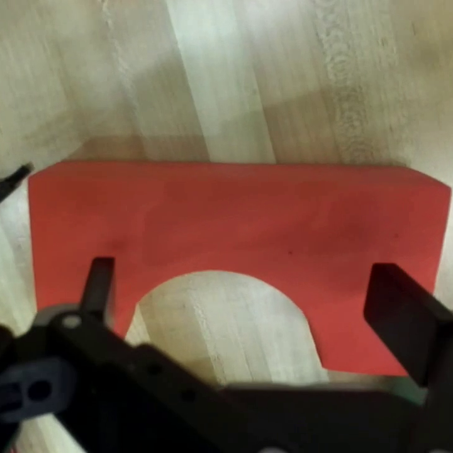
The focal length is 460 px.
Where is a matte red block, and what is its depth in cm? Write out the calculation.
Pixel: (292, 225)
Edges: (34, 262), (436, 271)
Span in pixels = √((436 - 34)² + (271 - 262)²) = 402 px
Real span ≈ 15.1 cm
Distance from the camera = focal length × real span / span in pixels = 460 × 15.1 / 402 = 17.3 cm
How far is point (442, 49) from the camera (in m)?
0.17
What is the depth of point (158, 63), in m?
0.19
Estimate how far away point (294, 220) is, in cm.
16.6
